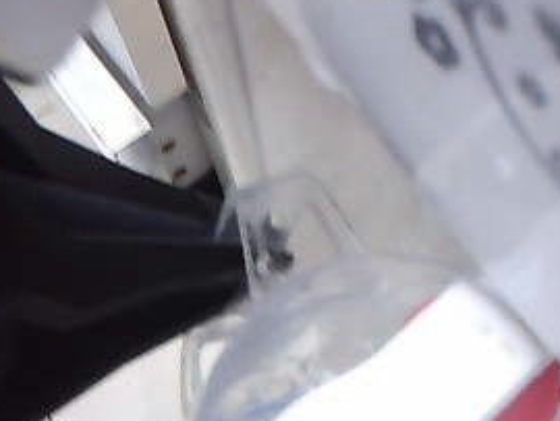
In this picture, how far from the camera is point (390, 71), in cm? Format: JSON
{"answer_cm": 10.0}
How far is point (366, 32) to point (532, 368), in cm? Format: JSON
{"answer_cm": 5.0}
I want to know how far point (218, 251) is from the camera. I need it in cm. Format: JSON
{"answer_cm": 19.4}
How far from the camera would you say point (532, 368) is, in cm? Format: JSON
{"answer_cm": 12.2}
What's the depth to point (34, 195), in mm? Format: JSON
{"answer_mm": 173}
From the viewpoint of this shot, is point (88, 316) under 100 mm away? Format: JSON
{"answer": false}
